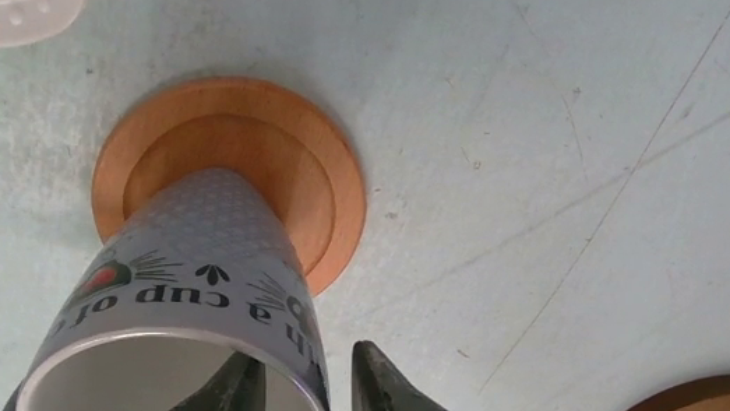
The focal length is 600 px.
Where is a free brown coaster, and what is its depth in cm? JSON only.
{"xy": [236, 123], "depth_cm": 18.4}
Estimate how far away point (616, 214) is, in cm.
21.6
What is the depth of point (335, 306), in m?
0.235
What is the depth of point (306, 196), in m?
0.200
